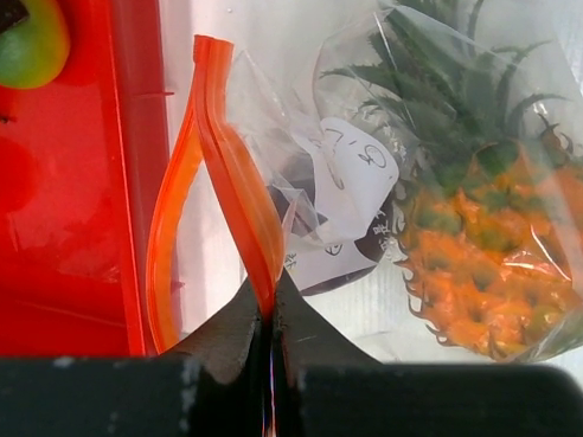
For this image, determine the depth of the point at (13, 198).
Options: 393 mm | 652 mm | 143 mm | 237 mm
393 mm
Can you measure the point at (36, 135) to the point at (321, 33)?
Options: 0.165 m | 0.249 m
0.249 m
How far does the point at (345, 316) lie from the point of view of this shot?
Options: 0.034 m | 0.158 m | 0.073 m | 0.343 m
0.343 m
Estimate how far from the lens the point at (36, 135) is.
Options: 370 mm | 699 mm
370 mm
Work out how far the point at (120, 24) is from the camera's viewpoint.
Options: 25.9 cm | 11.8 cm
25.9 cm
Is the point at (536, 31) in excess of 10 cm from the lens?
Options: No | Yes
Yes
